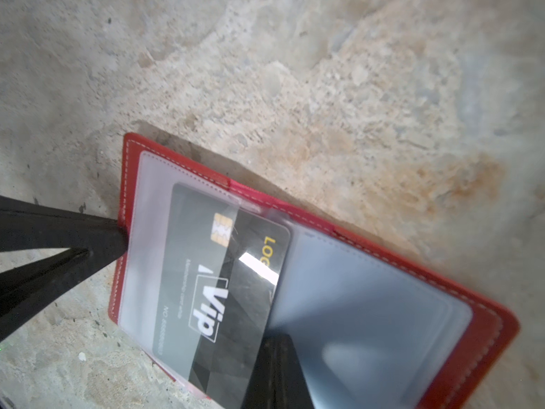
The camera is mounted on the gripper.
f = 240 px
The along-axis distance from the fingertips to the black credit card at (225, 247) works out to 2.2 centimeters.
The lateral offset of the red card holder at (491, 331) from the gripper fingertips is 6.9 centimeters to the right.
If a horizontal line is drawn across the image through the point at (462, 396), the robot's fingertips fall above it.
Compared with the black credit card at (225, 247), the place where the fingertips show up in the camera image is lower.
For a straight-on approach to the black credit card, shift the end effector 2.0 centimeters to the left and 3.1 centimeters up.
